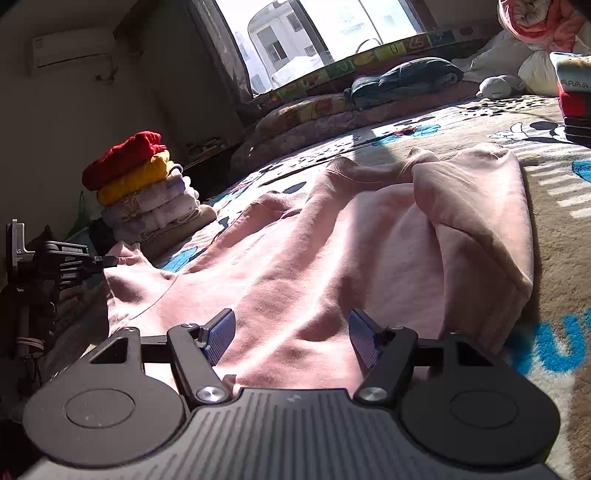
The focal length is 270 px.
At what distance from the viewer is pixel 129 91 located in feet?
5.79

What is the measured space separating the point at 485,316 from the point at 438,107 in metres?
1.13

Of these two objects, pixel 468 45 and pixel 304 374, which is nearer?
pixel 304 374

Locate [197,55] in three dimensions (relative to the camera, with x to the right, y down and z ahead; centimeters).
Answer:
(-73.3, -150.6, 165.3)

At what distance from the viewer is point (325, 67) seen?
142.7 cm

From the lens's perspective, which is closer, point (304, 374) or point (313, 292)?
point (304, 374)

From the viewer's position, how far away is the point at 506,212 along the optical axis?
5.61 inches

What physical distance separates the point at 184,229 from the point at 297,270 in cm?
46.8

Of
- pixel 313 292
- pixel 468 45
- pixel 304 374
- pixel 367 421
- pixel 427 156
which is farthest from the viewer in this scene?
pixel 468 45

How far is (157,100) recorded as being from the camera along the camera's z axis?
1.99m

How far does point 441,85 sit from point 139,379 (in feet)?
4.36

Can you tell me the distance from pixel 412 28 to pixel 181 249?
181.7 cm

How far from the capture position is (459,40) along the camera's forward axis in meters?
1.01

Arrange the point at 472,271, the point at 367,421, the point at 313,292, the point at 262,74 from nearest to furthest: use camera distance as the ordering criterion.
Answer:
1. the point at 367,421
2. the point at 472,271
3. the point at 313,292
4. the point at 262,74

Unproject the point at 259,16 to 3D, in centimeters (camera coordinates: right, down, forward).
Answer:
(-23.3, -164.6, 142.0)

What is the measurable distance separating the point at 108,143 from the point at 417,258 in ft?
7.23

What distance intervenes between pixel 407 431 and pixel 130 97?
8.492 feet

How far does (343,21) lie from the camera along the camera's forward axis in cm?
129.9

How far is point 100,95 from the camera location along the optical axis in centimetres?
154.5

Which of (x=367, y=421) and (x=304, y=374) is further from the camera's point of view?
(x=304, y=374)

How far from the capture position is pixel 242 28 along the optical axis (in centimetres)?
147.8

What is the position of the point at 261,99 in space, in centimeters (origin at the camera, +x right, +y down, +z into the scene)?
(-20.9, -100.4, 164.8)

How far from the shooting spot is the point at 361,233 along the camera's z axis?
229mm
